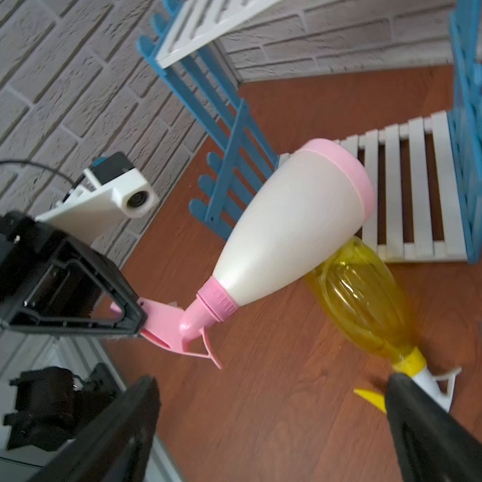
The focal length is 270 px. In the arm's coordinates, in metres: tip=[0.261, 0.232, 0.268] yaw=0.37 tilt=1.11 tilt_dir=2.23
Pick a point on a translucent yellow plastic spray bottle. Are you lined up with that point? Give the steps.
Translucent yellow plastic spray bottle: at (353, 285)
Going straight down, the gripper lands at: (398, 414)
Error right in the image ≈ -0.008 m
Error up in the image ≈ 0.106 m
Image right, in the arm's axes = (cos(yaw), sin(yaw)) = (cos(0.37), sin(0.37)) = (0.932, 0.362)
Image up, in the arm's axes = (-sin(yaw), cos(yaw)) = (-0.362, 0.932)
Move = error right × image right + error up × image up = -0.008 × (0.932, 0.362) + 0.106 × (-0.362, 0.932) = (-0.046, 0.096) m
New position = tip + move = (0.261, 0.232) + (-0.046, 0.096) = (0.215, 0.328) m
Length of the move = √((-0.046)² + 0.096²) = 0.106 m
Lined up (within 0.02 m)? 0.106 ≥ 0.02, so no
